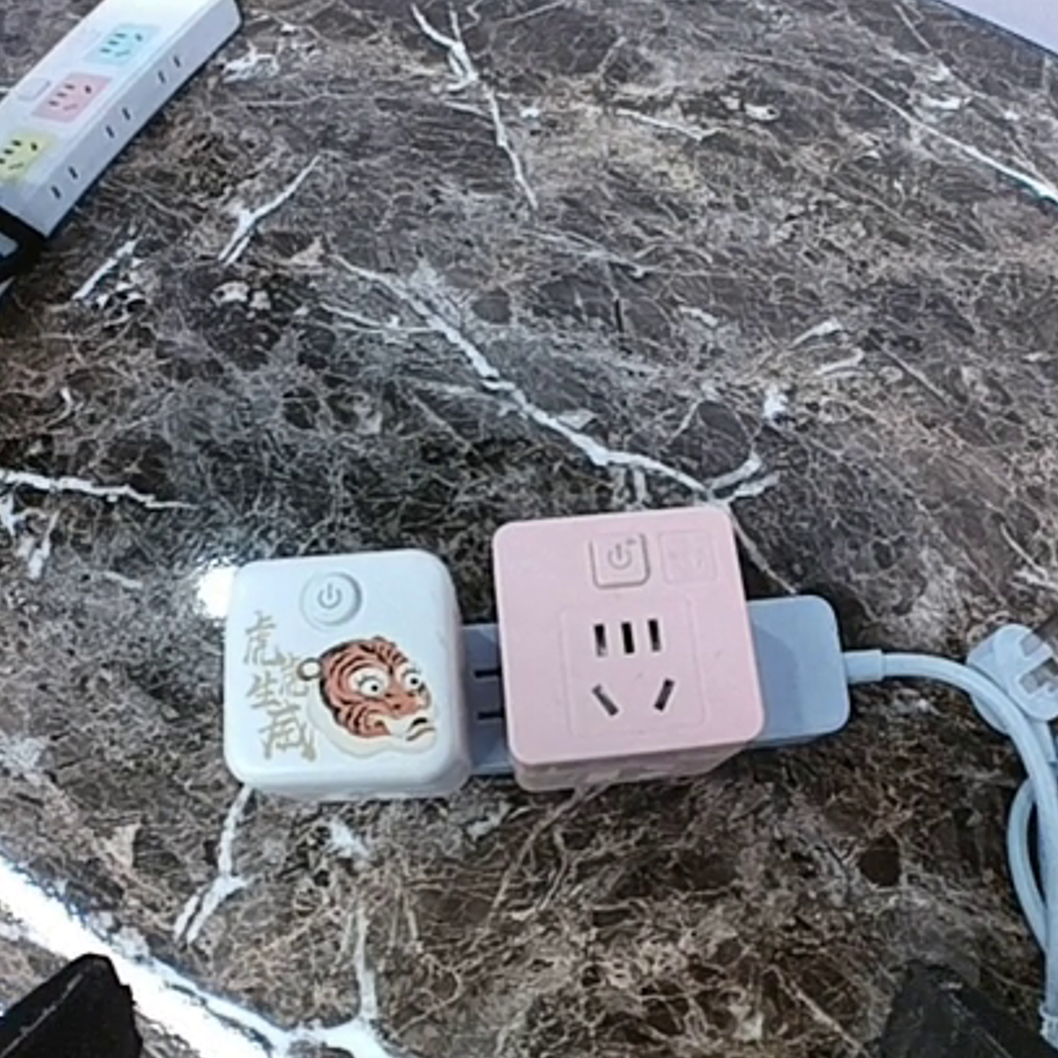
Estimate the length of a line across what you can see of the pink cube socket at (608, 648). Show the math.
Real size ≈ 5.8 cm
Edge pixels: (503, 659), (749, 635)
Size in the image = √((749 - 503)² + (659 - 635)²) = 247 px
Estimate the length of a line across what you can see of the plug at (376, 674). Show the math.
Real size ≈ 5.8 cm
Edge pixels: (225, 680), (464, 672)
Size in the image = √((464 - 225)² + (680 - 672)²) = 239 px
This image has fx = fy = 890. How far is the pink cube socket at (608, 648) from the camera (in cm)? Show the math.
Distance = focal length · real size / size in the image = 890 · 5.8 / 247 = 20.9 cm
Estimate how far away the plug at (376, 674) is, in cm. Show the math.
Distance = focal length · real size / size in the image = 890 · 5.8 / 239 = 21.6 cm
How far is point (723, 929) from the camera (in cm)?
26.1
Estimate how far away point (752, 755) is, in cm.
27.9
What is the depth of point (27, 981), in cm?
26.1
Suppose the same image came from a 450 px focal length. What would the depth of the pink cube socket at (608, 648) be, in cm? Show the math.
Distance = focal length · real size / size in the image = 450 · 5.8 / 247 = 10.6 cm
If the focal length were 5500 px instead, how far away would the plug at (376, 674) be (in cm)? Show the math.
Distance = focal length · real size / size in the image = 5500 · 5.8 / 239 = 133.5 cm
